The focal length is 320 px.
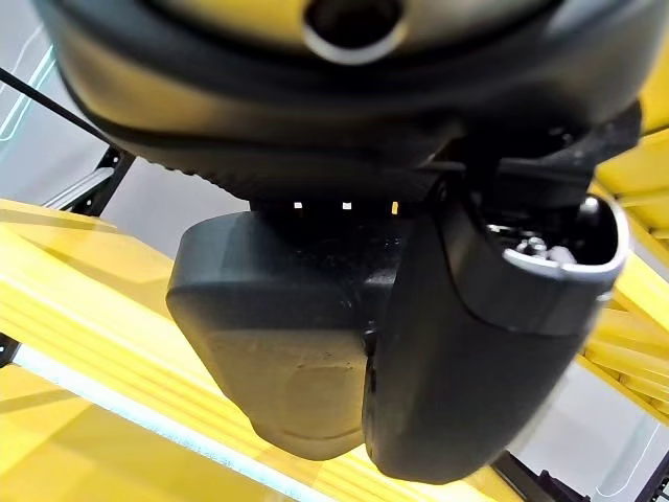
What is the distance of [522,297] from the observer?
0.06 meters

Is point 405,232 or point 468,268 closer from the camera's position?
point 468,268

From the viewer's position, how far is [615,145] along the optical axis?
0.06m

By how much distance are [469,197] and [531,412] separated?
0.06 meters

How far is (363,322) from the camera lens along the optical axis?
9.5 centimetres

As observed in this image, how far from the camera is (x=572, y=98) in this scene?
0.172 ft

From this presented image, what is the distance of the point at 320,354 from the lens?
0.10m

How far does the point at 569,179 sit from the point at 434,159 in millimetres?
28

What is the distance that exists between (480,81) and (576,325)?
0.05 metres

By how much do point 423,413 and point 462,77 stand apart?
0.256 feet

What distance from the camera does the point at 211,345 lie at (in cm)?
10.2

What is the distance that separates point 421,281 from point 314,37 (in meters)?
0.05

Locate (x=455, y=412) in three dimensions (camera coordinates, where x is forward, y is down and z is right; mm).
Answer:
(80, 38, 27)

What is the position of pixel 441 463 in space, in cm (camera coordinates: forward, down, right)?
(9.3, 6.0, 2.8)

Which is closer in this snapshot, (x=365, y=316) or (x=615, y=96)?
(x=615, y=96)

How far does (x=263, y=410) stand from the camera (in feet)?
0.43

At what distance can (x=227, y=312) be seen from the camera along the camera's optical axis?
95mm

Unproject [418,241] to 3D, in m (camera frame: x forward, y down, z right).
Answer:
(0.074, -0.005, 0.016)

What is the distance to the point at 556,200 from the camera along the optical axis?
67mm

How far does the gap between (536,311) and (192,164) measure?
7.4cm

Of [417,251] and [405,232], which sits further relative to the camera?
[405,232]
